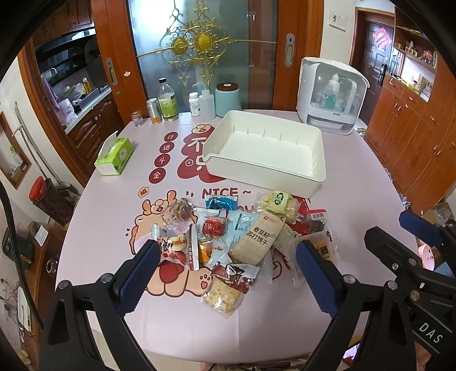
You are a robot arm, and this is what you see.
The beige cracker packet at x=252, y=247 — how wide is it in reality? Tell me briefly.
The beige cracker packet at x=252, y=247: about 0.055 metres.
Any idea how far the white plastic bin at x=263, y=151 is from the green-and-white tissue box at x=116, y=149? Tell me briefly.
Approximately 0.492 metres.
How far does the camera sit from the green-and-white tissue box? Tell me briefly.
Depth: 0.493 metres.
